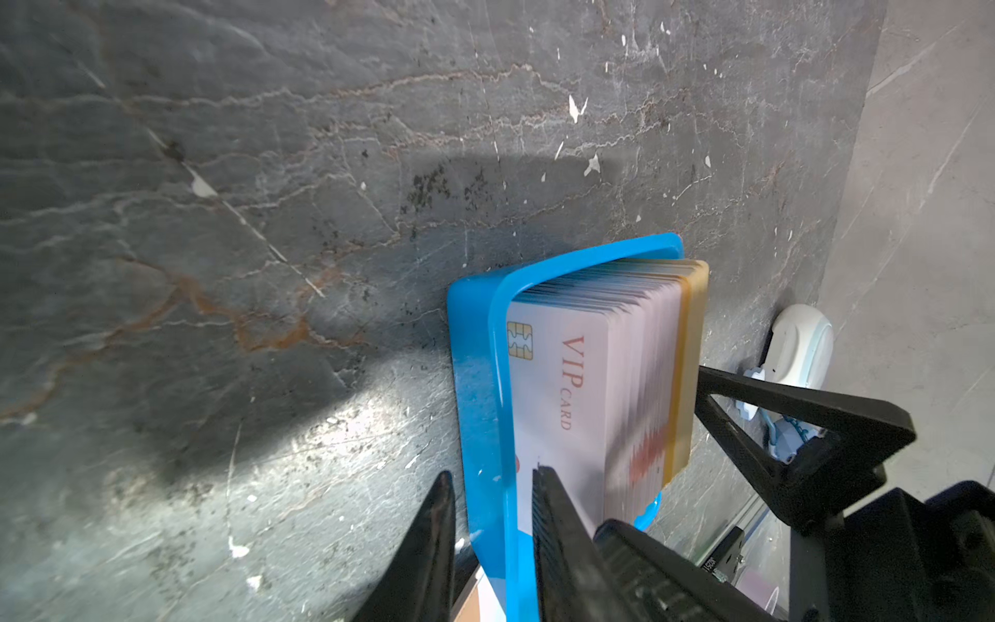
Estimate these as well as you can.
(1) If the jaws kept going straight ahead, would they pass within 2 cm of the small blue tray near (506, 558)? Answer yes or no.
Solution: no
